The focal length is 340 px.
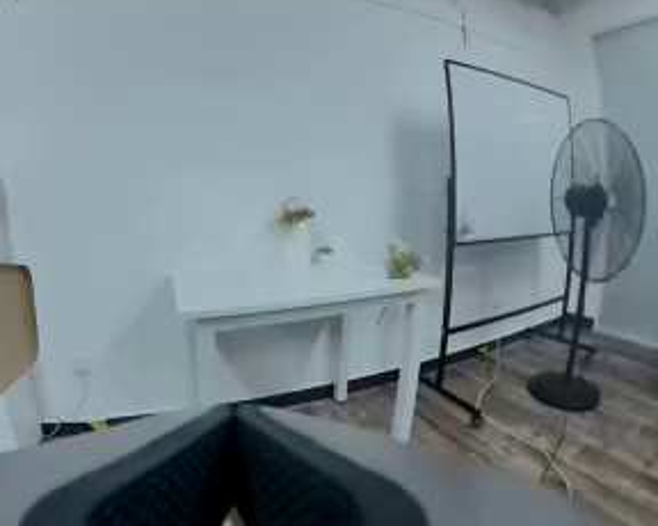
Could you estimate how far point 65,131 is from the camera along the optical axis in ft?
3.482

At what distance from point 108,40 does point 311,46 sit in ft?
3.157

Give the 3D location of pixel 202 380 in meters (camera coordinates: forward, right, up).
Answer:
(0.933, -0.356, -0.351)

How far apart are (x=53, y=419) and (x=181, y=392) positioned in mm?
635

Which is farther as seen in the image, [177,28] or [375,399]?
[375,399]

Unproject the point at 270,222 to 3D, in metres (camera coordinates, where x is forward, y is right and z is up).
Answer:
(1.545, -0.261, 0.182)

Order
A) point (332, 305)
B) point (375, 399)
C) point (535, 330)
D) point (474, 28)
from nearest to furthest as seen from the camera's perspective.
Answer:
1. point (332, 305)
2. point (375, 399)
3. point (474, 28)
4. point (535, 330)

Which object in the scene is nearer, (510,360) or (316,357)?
(316,357)

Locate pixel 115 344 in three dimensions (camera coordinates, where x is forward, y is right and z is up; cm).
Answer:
(129.5, -91.2, -37.6)

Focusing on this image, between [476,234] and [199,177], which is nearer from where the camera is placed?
[199,177]

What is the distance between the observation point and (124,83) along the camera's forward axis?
1.143 meters

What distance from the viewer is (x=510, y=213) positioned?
6.202ft

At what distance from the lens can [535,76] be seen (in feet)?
7.909

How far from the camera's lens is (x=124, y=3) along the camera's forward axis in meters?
1.074

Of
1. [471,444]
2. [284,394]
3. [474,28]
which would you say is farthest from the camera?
[474,28]

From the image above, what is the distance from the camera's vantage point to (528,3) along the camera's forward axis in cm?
235.4

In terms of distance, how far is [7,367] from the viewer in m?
0.187

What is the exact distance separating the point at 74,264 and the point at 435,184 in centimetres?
191.4

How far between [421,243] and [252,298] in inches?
49.38

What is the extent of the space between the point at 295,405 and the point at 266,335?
446mm

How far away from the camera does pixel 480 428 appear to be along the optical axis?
159.1 cm

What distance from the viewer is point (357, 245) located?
1784mm

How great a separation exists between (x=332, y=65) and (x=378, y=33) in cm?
39.0
